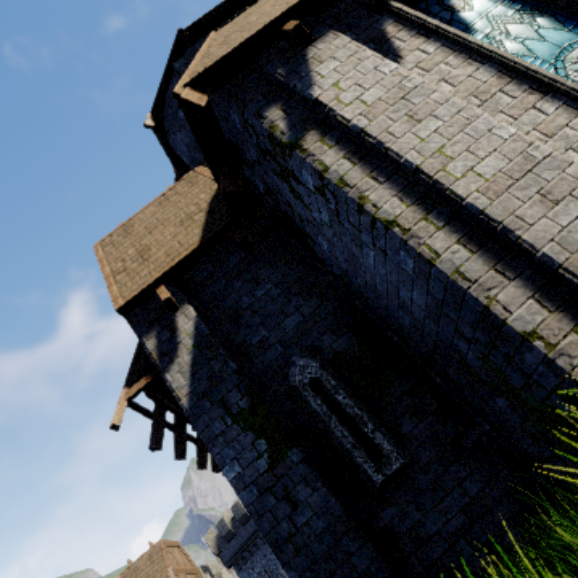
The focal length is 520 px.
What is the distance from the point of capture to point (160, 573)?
98.9 ft

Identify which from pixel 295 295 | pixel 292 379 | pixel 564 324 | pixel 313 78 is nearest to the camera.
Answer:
pixel 564 324

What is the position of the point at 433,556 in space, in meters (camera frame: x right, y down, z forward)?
(1.58, 2.99, 6.91)

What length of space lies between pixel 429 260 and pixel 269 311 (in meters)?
3.72

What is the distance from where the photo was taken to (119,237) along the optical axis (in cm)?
1092

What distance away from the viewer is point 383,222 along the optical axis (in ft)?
17.5

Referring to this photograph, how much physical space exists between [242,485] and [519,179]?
16.5 ft

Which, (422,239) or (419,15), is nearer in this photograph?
(422,239)

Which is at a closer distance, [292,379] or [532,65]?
[532,65]

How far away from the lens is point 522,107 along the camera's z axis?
5626mm

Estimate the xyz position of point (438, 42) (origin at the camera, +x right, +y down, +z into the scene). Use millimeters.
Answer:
(1785, -2995, 6185)

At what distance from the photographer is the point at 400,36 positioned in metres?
6.34

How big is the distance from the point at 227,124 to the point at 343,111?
7.01ft

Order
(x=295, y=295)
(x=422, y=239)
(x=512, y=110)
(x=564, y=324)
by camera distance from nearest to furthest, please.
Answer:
(x=564, y=324), (x=422, y=239), (x=512, y=110), (x=295, y=295)

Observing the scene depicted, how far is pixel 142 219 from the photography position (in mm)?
11007

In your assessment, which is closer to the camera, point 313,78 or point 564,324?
point 564,324

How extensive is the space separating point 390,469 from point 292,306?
2.56m

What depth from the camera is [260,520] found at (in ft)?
23.2

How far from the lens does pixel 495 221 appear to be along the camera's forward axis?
194 inches

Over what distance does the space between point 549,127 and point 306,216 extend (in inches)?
119

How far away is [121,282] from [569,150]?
22.5 feet

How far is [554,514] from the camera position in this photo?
4.80 meters

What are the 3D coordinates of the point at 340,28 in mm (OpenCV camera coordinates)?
(684, -3480, 6582)
